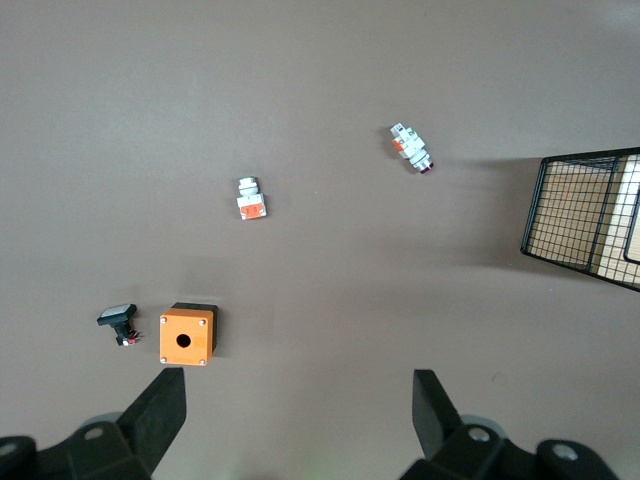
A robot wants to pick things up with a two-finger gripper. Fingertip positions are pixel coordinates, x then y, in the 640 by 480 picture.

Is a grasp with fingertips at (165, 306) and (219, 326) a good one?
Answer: Yes

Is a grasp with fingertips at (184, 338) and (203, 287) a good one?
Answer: No

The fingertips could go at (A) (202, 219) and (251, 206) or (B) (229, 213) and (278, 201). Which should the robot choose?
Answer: B

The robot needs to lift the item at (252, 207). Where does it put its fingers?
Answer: [[233, 201], [269, 194]]

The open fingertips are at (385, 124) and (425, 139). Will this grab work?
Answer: Yes

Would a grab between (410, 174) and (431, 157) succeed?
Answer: Yes

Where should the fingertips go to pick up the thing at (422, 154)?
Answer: [[383, 146], [432, 151]]

